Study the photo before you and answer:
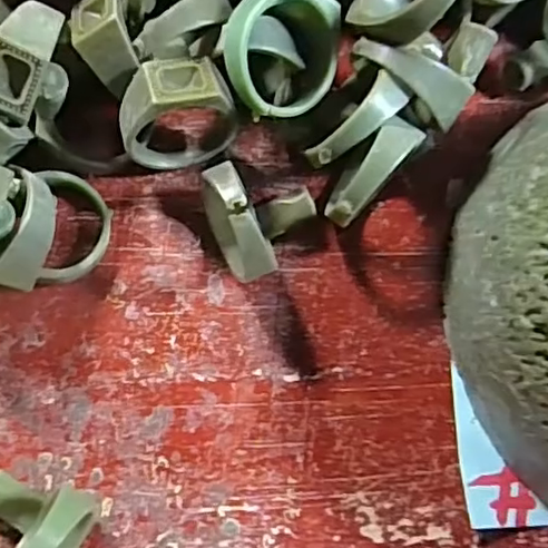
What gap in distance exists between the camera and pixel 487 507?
155 millimetres

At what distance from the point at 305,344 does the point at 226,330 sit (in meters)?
0.019

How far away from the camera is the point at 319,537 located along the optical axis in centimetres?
15.0

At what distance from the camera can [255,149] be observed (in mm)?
164

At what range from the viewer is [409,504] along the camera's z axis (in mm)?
154

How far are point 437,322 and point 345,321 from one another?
0.071 feet

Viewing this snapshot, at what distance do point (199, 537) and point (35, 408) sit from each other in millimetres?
48

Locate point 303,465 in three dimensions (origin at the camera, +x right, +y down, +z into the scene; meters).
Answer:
(0.006, 0.044, 0.153)

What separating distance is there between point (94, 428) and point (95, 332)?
2.2cm

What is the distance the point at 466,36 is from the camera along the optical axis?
0.157 meters

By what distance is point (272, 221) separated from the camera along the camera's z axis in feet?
0.512

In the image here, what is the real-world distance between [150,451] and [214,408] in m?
0.018

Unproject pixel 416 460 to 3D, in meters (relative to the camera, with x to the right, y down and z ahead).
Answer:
(0.032, 0.043, 0.156)

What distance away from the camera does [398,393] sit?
0.518 ft

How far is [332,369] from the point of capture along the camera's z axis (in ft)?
0.516

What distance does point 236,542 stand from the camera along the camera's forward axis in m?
0.148

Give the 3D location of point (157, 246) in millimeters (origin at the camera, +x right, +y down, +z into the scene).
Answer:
(-28, -7, 158)
